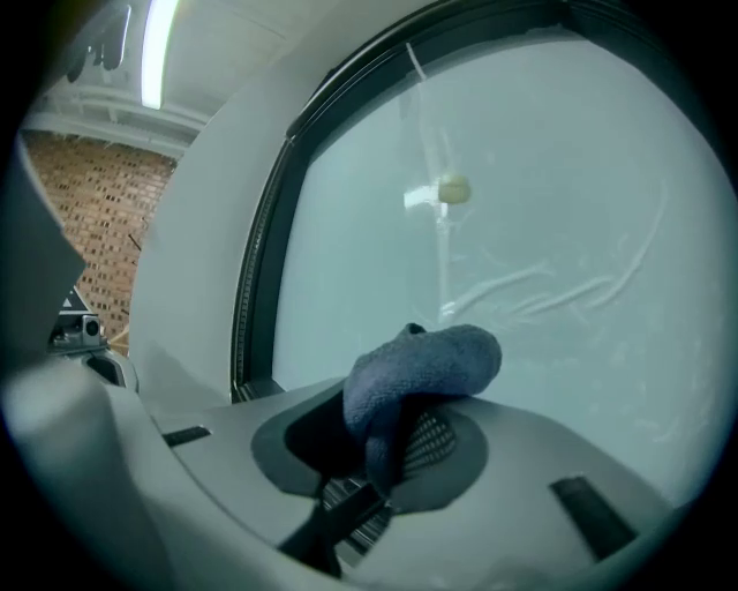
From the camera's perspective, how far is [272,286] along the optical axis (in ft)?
1.318

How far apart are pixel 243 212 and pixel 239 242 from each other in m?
0.095

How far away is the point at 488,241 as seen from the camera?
12.4 centimetres

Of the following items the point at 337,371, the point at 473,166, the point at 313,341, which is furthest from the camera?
the point at 313,341

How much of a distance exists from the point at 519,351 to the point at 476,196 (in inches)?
5.35

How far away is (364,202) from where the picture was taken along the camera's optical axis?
24.0cm

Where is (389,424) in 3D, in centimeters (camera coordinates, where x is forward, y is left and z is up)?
(8.0, -1.0, -7.0)

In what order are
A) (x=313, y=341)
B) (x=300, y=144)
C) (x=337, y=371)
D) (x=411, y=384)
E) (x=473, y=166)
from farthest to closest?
(x=300, y=144) > (x=313, y=341) > (x=337, y=371) > (x=473, y=166) > (x=411, y=384)

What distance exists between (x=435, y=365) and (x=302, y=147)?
0.672 m

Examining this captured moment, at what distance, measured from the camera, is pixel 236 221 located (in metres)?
0.412

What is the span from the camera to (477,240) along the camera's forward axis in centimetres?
13.0

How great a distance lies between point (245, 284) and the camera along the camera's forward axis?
368mm

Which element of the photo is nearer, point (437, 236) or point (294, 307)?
point (437, 236)

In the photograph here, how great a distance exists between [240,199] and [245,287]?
288 mm

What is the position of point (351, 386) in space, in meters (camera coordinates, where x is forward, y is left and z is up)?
(0.078, 0.009, -0.045)

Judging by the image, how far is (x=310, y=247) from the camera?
33.2cm

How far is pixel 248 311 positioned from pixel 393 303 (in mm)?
362

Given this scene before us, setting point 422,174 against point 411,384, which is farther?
point 422,174

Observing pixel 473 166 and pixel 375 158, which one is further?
pixel 375 158

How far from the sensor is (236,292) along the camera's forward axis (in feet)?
1.312

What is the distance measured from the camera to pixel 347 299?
0.751 feet

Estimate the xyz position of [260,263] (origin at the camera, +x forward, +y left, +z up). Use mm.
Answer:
(384, 269, 74)

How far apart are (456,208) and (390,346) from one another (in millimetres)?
146
